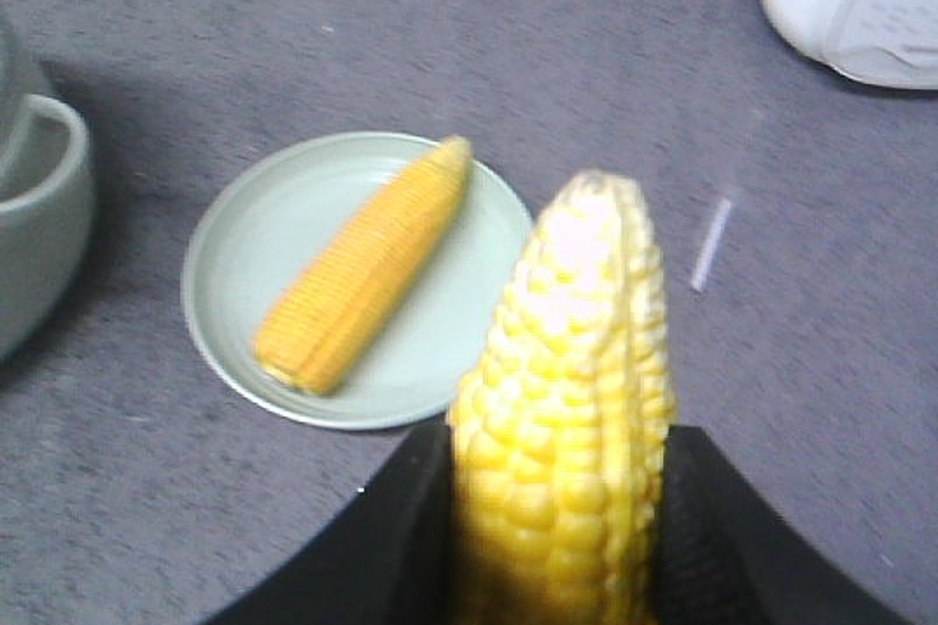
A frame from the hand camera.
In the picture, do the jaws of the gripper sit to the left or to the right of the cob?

Right.

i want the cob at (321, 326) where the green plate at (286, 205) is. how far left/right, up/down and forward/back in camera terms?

Left 41 mm; up 66 mm; forward 76 mm.

